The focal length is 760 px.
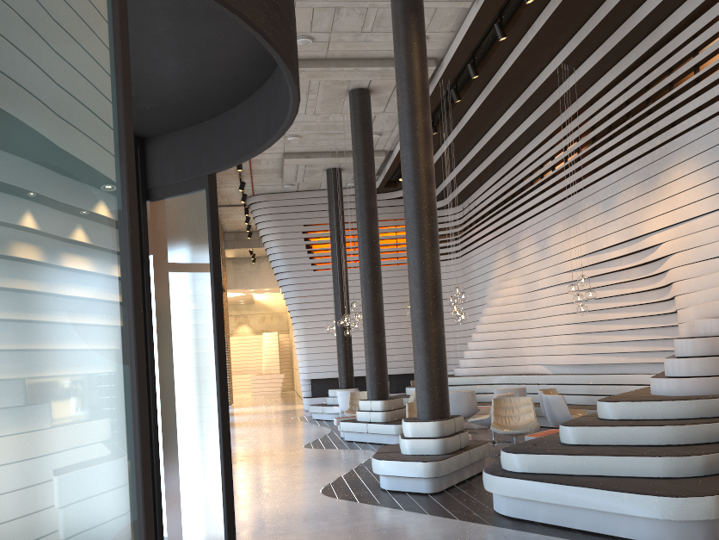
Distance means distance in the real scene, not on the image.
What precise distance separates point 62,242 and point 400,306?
1953 centimetres

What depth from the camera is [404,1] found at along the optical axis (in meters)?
8.77

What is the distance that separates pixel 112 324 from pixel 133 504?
0.40m

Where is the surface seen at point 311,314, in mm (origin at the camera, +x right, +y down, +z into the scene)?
(-1347, 1273, 21404)

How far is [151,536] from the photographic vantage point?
5.45ft

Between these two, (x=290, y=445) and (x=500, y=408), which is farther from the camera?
(x=290, y=445)

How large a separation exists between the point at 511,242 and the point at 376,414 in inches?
219

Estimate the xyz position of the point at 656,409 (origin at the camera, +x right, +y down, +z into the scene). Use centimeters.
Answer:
(262, 123, 657)

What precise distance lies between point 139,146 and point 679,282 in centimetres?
747

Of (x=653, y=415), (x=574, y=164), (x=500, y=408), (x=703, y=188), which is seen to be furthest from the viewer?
(x=574, y=164)

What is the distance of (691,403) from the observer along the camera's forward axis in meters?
6.48

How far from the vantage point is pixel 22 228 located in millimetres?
1579

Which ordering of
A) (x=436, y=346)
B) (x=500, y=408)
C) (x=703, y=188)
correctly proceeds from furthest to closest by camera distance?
(x=500, y=408) > (x=703, y=188) > (x=436, y=346)

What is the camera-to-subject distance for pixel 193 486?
13.1ft

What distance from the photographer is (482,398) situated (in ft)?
49.7

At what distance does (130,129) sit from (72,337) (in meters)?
0.49

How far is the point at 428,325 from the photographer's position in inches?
329

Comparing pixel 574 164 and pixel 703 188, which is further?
pixel 574 164

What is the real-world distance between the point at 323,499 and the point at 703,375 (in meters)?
3.89

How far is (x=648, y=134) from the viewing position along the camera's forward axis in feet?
33.5

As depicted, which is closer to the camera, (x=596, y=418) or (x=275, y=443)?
(x=596, y=418)

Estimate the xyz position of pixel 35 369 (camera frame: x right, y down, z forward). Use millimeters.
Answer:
(-664, 204, 1555)

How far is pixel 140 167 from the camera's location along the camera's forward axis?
4.22m
